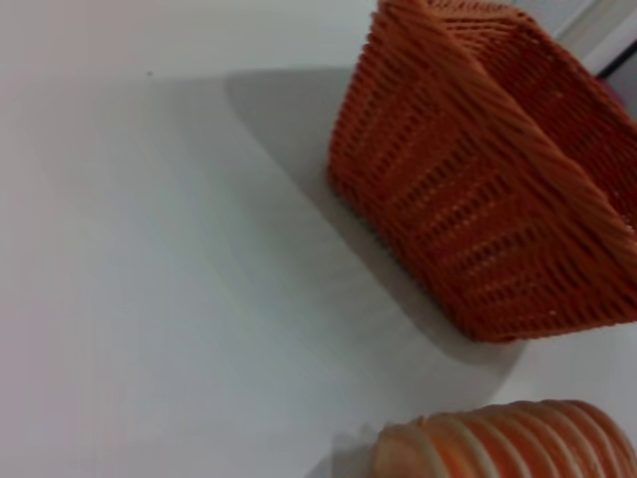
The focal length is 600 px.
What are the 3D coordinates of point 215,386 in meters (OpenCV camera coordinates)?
(-0.036, 0.054, 0.227)

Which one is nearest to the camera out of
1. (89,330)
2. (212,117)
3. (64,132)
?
(89,330)

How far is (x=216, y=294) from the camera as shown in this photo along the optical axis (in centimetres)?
25.4

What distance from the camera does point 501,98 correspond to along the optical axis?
24.9 centimetres

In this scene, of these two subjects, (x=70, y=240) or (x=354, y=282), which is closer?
(x=70, y=240)

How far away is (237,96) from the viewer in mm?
354

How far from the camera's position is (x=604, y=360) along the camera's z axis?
43.4cm

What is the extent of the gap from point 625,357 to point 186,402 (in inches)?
14.70

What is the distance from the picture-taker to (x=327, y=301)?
0.960 feet

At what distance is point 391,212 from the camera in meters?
0.316

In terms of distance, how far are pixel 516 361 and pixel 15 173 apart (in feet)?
0.932

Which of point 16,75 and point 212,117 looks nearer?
point 16,75

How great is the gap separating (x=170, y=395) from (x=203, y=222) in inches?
3.43

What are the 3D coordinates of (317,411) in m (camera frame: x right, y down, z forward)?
(0.002, 0.069, 0.248)

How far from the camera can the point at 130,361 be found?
0.700 feet

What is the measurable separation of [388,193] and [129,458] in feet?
0.588

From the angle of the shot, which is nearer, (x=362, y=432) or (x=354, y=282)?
(x=362, y=432)

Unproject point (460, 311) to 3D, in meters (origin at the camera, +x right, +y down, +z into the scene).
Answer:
(0.078, 0.036, 0.318)

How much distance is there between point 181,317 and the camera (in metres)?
0.237

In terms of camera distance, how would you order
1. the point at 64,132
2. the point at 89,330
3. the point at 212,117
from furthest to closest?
the point at 212,117 > the point at 64,132 > the point at 89,330

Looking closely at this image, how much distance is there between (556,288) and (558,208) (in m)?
0.040

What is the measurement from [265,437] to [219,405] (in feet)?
0.069

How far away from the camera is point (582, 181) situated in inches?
9.49
